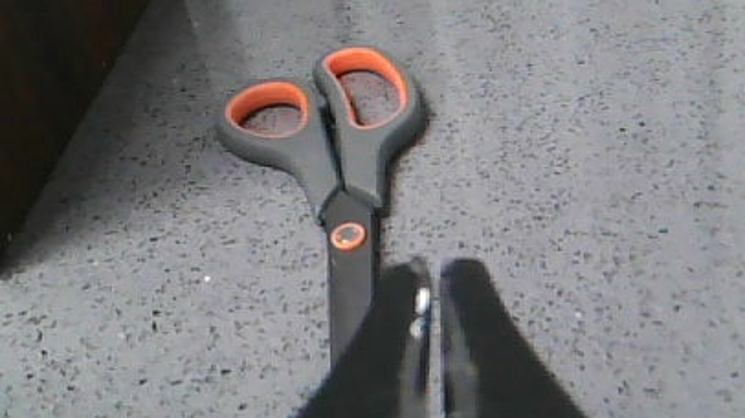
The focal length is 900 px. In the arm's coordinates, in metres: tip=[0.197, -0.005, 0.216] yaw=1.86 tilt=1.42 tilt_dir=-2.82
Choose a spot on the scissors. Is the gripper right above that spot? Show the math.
Scissors: at (338, 154)
Going straight down, the gripper lands: below the picture
Error right in the picture: about -0.048 m
Error up in the picture: about 0.180 m
Picture right, in the arm's axes = (cos(yaw), sin(yaw)) = (cos(1.86), sin(1.86)) = (-0.285, 0.958)
Picture up, in the arm's axes = (-sin(yaw), cos(yaw)) = (-0.958, -0.285)
Move = error right * picture right + error up * picture up = -0.048 * (-0.285, 0.958) + 0.180 * (-0.958, -0.285) = (-0.159, -0.097) m
Target = tip + move = (0.197, -0.005) + (-0.159, -0.097) = (0.038, -0.102) m
Distance to move = sqrt((-0.159)^2 + (-0.097)^2) = 0.186 m
Lined up (within 0.02 m)? 0.186 >= 0.02, so no
